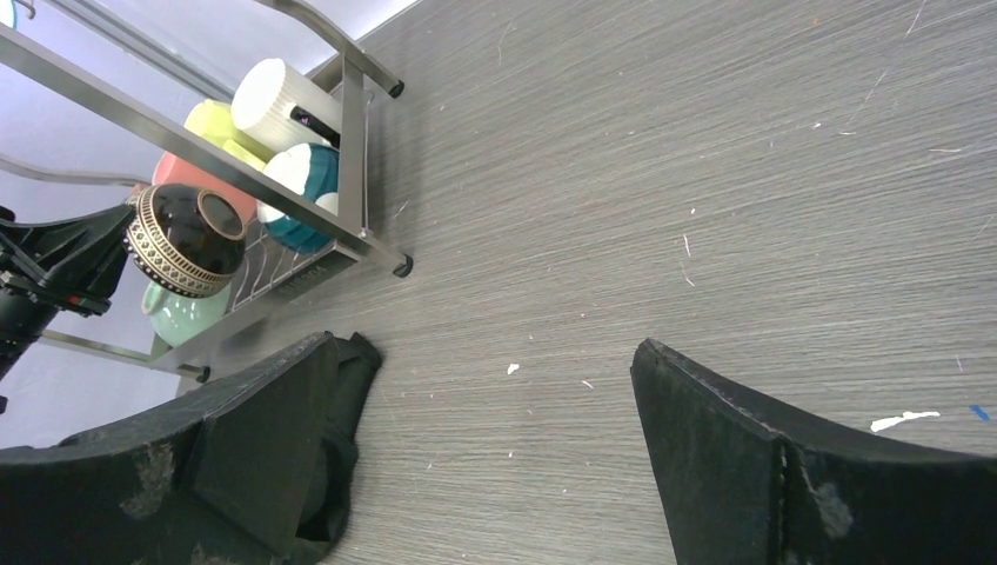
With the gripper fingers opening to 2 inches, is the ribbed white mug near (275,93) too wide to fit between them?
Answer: Yes
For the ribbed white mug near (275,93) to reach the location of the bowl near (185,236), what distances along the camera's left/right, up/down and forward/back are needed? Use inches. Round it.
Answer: 2 inches to the left / 6 inches down / 3 inches back
